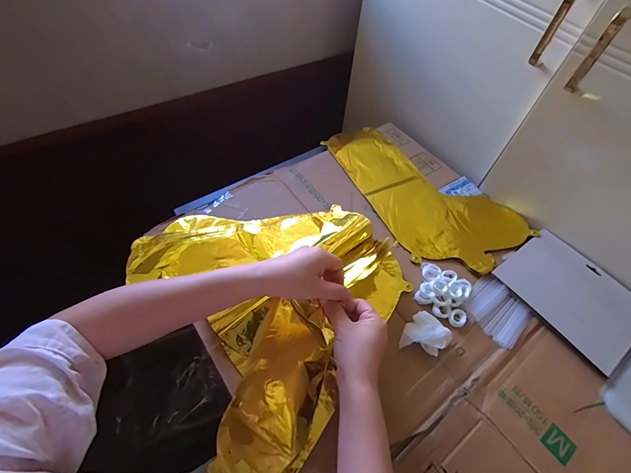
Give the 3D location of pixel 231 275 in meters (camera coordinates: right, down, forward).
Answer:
(-0.090, 0.042, 0.352)

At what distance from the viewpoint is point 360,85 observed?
34.60 inches

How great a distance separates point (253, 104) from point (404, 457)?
95.9 centimetres

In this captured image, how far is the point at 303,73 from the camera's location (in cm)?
100.2

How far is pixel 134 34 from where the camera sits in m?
0.693

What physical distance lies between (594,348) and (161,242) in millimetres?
669

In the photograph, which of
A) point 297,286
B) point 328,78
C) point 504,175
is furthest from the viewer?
point 328,78

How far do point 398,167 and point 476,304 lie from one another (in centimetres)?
30.9

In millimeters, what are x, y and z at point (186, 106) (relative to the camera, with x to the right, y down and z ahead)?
(-355, -356, 898)

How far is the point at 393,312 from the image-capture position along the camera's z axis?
48.6 cm

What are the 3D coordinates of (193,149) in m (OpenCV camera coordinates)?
(-0.386, -0.275, 1.032)

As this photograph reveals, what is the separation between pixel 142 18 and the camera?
66.5 centimetres

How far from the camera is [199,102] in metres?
0.911

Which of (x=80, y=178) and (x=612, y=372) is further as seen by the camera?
(x=80, y=178)

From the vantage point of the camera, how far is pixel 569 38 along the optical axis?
45.6 centimetres

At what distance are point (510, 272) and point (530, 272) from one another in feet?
0.119

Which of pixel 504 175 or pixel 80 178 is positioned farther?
pixel 80 178

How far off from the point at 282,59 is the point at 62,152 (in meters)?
0.623

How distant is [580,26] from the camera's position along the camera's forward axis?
44.2cm

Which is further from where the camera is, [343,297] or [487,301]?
[487,301]

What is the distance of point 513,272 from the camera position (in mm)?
536

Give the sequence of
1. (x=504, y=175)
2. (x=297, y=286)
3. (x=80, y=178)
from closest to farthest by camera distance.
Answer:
(x=297, y=286)
(x=504, y=175)
(x=80, y=178)

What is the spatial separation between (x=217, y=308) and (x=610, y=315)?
22.99 inches
